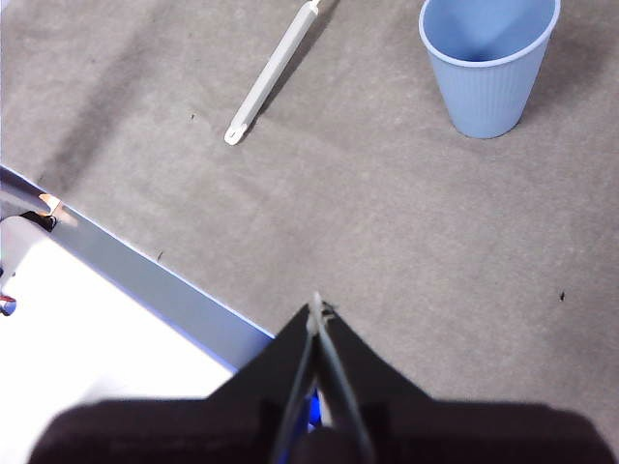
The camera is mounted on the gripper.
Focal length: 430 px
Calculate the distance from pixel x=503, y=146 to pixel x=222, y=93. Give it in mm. About 292 millimetres
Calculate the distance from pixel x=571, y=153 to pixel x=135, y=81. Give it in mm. About 470 millimetres
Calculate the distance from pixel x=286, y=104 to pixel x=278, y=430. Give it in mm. About 403 millimetres
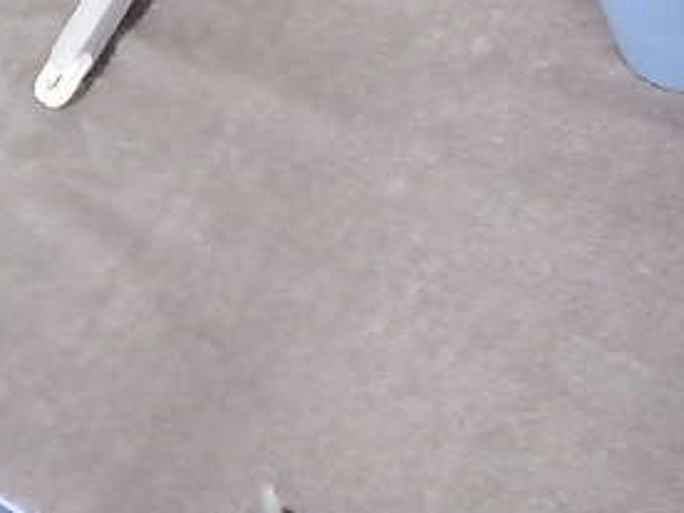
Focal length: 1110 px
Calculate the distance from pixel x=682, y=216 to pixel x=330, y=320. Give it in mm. About 116 millimetres
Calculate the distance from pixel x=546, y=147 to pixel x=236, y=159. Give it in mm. About 111 millimetres
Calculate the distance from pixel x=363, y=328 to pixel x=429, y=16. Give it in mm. About 119 millimetres
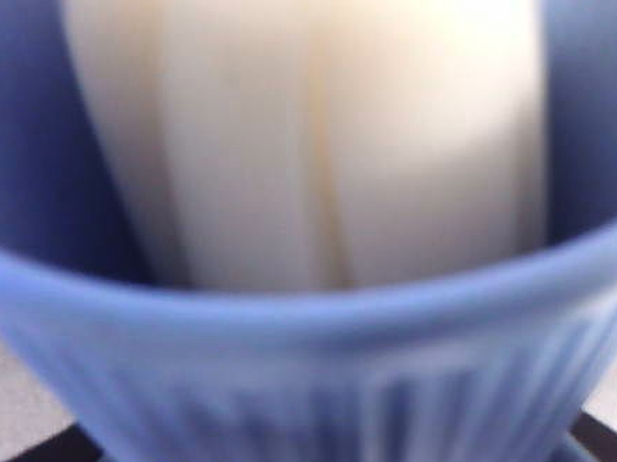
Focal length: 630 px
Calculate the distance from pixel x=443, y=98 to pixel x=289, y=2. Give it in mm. About 33 millimetres
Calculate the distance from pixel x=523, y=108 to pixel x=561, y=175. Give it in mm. About 14 millimetres
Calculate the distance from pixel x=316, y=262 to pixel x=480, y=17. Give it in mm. About 56 millimetres
